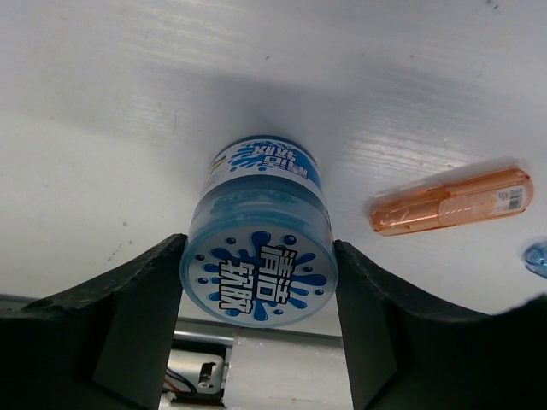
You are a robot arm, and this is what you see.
Q: Roughly how far is the spot at (19, 196) from the spot at (148, 96) in the actual scene?
A: Roughly 4.3 inches.
Q: Roughly how far is the spot at (473, 81) from the spot at (385, 167) in the actual scene?
A: Roughly 2.2 inches.
Q: Roughly how far is the spot at (179, 356) from the spot at (138, 187) in the actual scene?
A: Roughly 6.6 inches.
Q: More than 20 inches between the camera and the spot at (138, 187)? Answer yes or no.
A: No.
Q: Depth reading at the spot at (473, 81)?
A: 6.1 inches, roughly.
Q: What's nearer the camera in this picture, the spot at (179, 356) or the spot at (325, 12)?
A: Looks like the spot at (325, 12).
Q: Estimate how far from the lens the spot at (385, 167) is.
A: Roughly 7.2 inches from the viewpoint.
Q: how far away is the spot at (19, 196) from the camera in this shot
A: That's 7.8 inches.
